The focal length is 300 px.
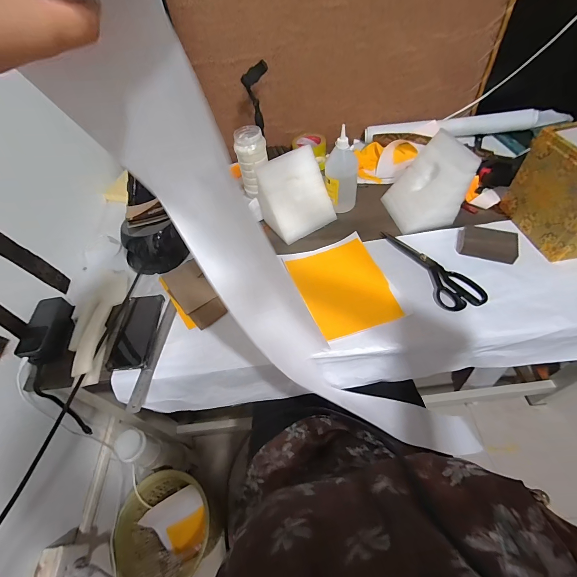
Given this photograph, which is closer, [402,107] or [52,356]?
[52,356]

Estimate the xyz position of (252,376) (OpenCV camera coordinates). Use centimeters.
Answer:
(-6.9, 16.4, 54.8)

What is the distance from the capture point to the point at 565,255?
60.2 centimetres

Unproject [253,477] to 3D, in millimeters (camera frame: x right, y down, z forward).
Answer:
(-65, 348, 542)

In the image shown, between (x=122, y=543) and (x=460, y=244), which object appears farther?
(x=122, y=543)

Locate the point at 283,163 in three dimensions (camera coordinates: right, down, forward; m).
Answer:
(-0.013, -0.281, 0.668)

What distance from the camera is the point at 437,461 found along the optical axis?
278 mm

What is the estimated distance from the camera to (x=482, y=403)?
43.14 inches

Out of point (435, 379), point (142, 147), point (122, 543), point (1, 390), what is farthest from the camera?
point (435, 379)

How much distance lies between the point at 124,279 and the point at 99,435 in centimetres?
44.2

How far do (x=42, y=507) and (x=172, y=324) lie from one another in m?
0.472

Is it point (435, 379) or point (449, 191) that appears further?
point (435, 379)

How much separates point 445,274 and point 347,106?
0.613 metres

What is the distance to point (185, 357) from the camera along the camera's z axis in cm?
56.4

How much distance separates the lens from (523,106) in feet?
2.865

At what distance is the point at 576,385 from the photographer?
108.6 centimetres

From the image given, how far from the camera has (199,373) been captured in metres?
0.546

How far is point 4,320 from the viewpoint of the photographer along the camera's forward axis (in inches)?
21.50

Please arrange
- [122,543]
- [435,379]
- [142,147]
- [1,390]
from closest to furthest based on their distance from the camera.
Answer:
[142,147], [1,390], [122,543], [435,379]

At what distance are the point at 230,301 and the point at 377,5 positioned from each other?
82.6 cm

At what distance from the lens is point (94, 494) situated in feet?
2.366

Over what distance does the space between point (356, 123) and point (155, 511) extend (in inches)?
54.91

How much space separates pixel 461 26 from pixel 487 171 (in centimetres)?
38.9
